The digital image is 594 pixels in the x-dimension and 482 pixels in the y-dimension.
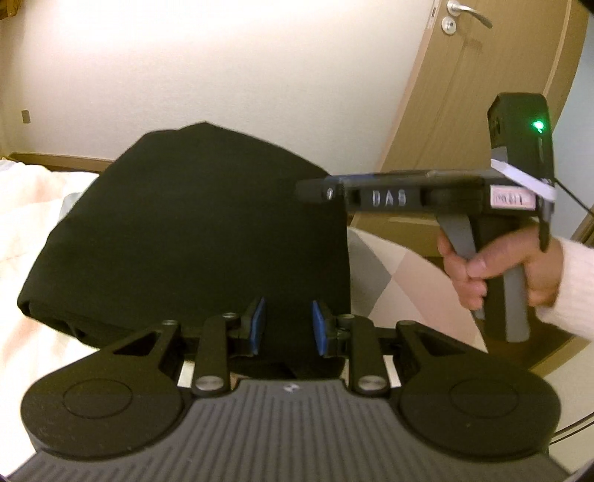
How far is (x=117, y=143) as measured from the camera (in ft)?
3.541

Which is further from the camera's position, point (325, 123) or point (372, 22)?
point (325, 123)

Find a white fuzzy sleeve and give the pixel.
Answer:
(572, 293)

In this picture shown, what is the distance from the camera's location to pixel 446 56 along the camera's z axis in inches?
22.21

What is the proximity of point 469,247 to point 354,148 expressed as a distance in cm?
104.1

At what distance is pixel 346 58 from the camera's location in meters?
0.838

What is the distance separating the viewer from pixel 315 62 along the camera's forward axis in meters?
0.856

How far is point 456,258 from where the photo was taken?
153 mm

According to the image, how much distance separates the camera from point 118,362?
0.061 m

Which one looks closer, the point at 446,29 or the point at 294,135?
the point at 446,29

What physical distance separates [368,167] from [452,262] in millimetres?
1080

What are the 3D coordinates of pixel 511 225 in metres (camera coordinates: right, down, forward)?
(0.128, -0.008, 0.125)

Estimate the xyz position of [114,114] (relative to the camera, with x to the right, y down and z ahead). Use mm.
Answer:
(-795, -560, 974)

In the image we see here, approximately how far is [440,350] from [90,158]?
5.144ft

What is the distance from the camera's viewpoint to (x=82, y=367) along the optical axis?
5.4 centimetres

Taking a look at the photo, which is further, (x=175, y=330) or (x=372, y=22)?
(x=372, y=22)

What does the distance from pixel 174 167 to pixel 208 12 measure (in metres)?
0.914

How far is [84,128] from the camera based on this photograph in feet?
3.284
